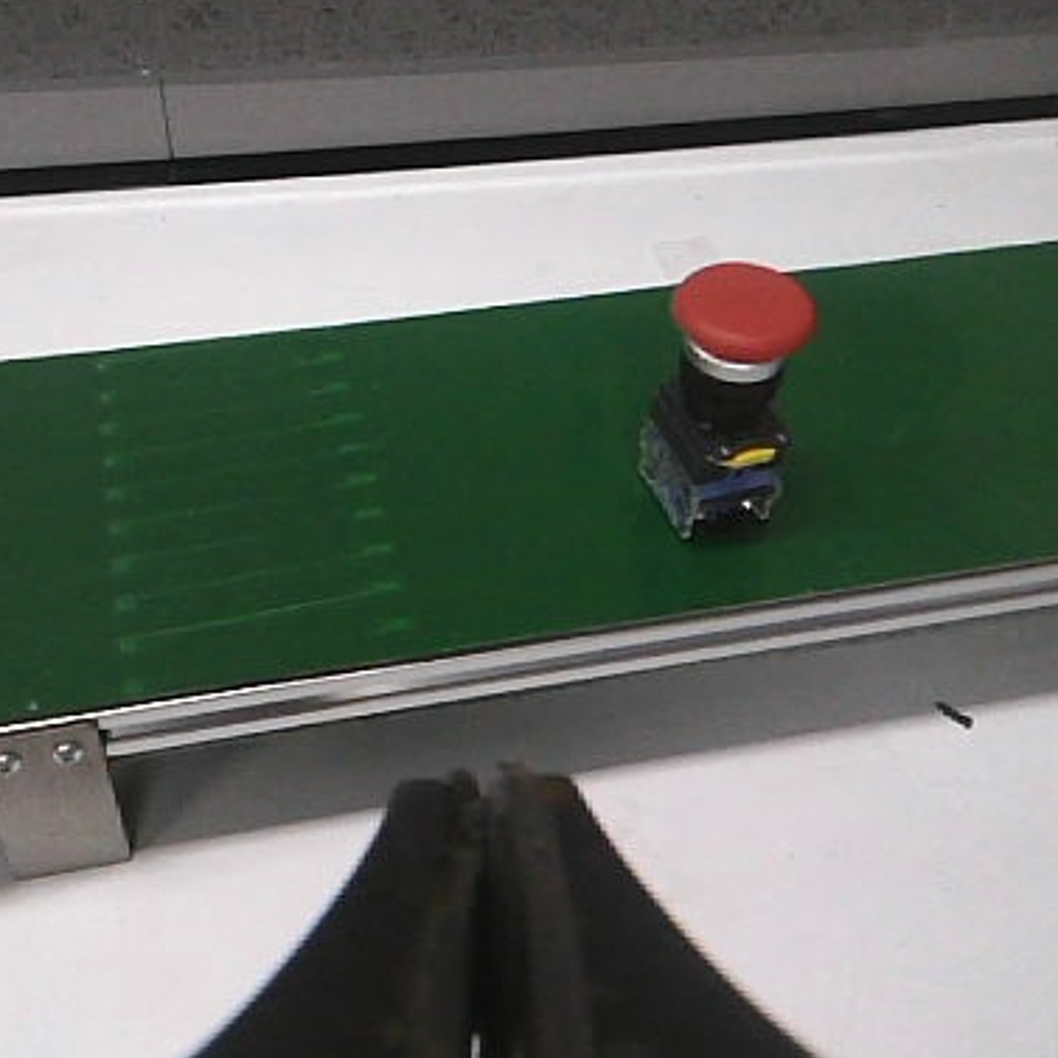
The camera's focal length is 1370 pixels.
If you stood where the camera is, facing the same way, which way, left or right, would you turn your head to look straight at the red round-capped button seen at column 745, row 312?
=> right
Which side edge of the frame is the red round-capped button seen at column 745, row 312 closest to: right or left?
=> right
